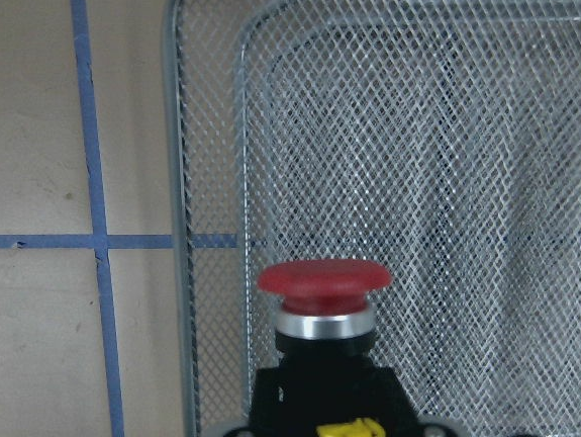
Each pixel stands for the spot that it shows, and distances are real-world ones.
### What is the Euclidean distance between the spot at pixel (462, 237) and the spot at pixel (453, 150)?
Somewhere around 54 mm.

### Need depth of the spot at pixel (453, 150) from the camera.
282 mm from the camera.

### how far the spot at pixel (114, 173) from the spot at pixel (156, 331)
About 116 mm, straight-line.

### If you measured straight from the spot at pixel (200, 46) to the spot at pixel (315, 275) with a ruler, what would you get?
It comes to 202 mm.

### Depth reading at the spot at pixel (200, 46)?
That's 301 mm.

